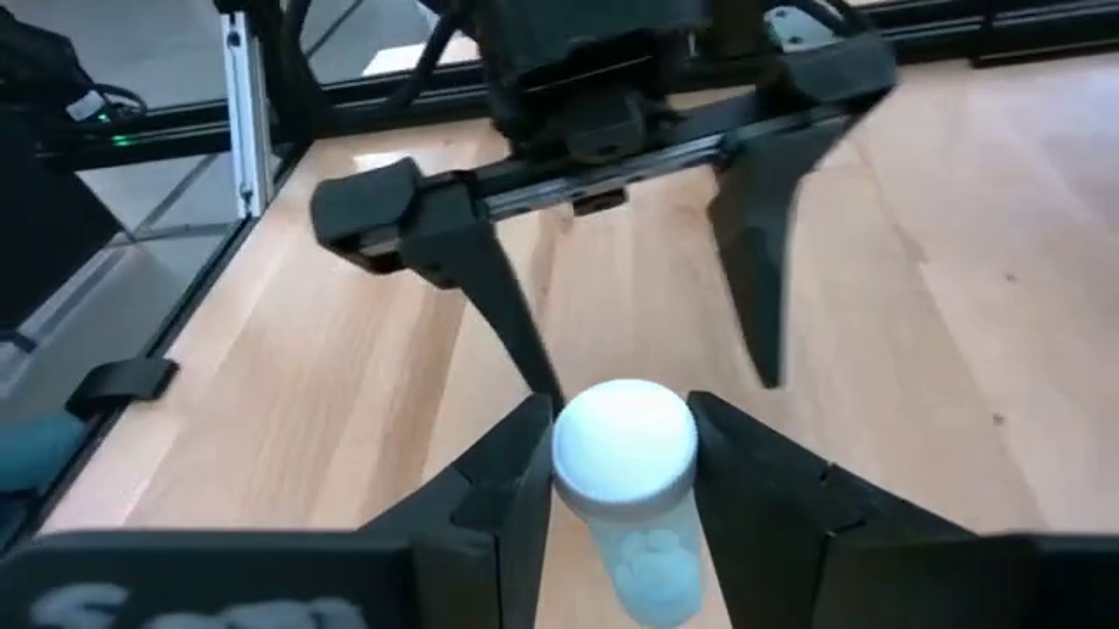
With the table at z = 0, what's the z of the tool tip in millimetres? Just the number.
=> 122
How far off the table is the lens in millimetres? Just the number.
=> 215
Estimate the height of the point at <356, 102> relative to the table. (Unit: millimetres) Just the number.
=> 16
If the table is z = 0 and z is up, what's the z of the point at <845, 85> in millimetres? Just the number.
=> 127
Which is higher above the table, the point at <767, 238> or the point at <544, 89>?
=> point at <544, 89>
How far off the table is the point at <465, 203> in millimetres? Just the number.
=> 118
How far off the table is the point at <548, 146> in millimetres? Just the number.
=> 123
